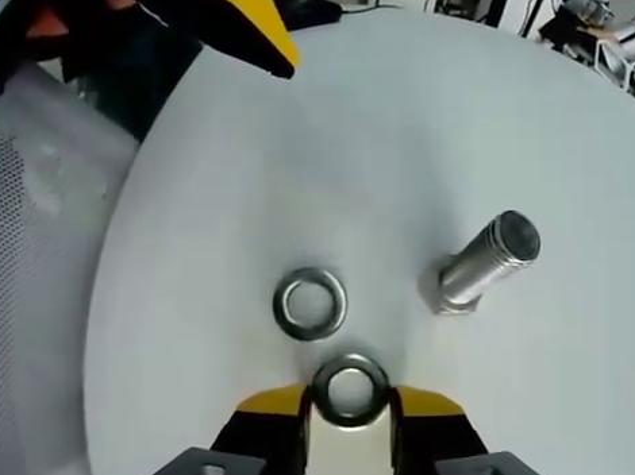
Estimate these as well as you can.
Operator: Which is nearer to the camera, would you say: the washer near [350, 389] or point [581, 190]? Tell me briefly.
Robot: Of the washer near [350, 389] and point [581, 190], the camera is closer to the washer near [350, 389].
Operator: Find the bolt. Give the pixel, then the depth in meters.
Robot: [484, 262], 0.083 metres
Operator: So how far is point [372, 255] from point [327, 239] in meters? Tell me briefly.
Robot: Straight-line distance, point [372, 255] to point [327, 239]: 0.024 metres.
